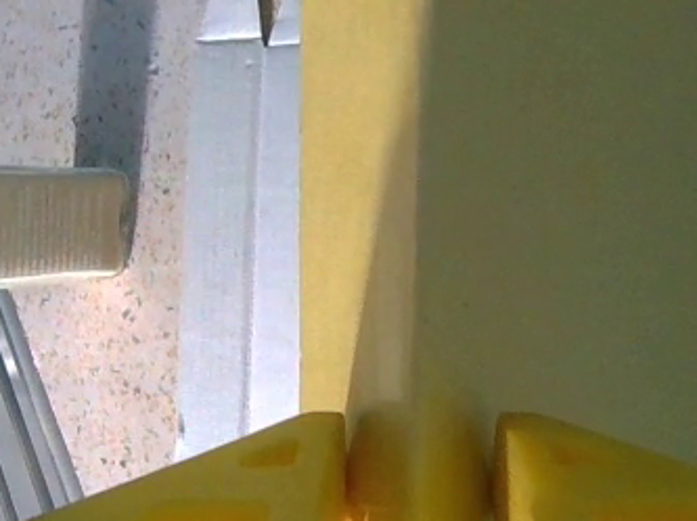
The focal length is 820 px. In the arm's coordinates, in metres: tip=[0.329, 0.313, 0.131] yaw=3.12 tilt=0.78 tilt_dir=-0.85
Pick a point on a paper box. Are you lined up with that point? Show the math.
Paper box: at (576, 122)
Going straight down, the gripper lands at: (423, 454)
Error right in the image ~ 0.011 m
Error up in the image ~ 0.039 m
Image right, in the arm's axes = (cos(yaw), sin(yaw)) = (cos(3.12), sin(3.12)) = (-1.000, 0.022)
Image up, in the arm's axes = (-sin(yaw), cos(yaw)) = (-0.022, -1.000)
Move = error right * image right + error up * image up = 0.011 * (-1.000, 0.022) + 0.039 * (-0.022, -1.000) = (-0.012, -0.039) m
Goal = tip + move = (0.329, 0.313) + (-0.012, -0.039) = (0.317, 0.274) m
Distance to move = sqrt((-0.012)**2 + (-0.039)**2) = 0.041 m
Lined up (within 0.02 m)? 0.041 >= 0.02, so no
